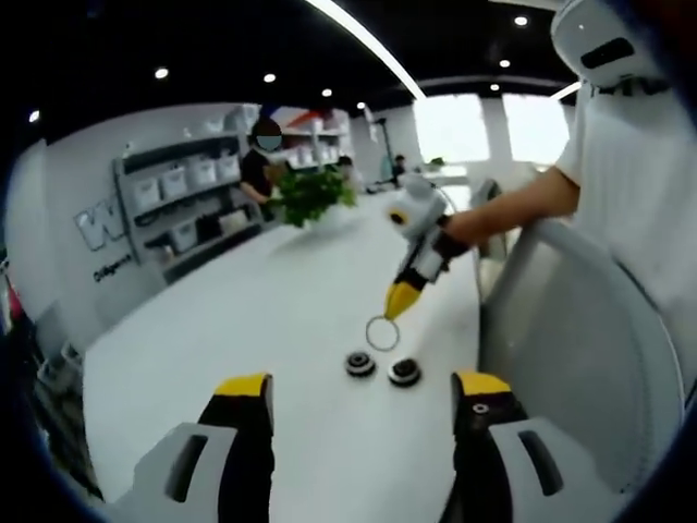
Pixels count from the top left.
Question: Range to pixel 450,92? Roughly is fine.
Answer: 363 centimetres.

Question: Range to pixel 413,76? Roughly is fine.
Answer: 325 centimetres.

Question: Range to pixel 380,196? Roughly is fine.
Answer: 172 centimetres.

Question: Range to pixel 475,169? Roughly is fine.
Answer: 417 centimetres.

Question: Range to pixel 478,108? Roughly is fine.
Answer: 353 centimetres.

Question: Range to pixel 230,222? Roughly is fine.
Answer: 227 centimetres.

